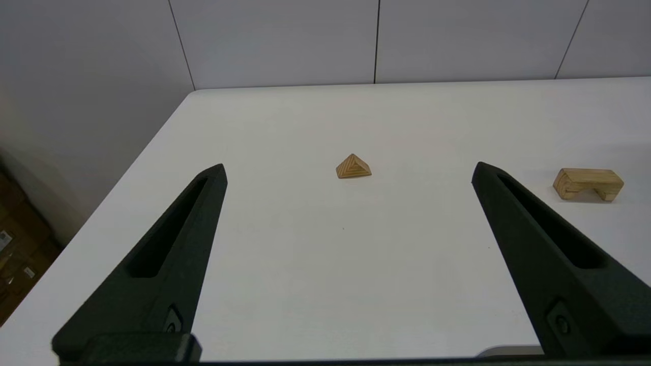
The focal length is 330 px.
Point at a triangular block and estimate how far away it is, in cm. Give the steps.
Position in the image: (353, 168)
Endpoints: (337, 167), (366, 164)
Span in pixels = √((366 − 337)² + (167 − 164)²) = 29 px
Actual span ≈ 4.2 cm
Depth = focal length × actual span / span in pixels = 330 × 4.2 / 29 = 47.8 cm
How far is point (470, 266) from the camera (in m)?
0.344
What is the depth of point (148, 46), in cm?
66.5
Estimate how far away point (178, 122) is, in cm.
60.2
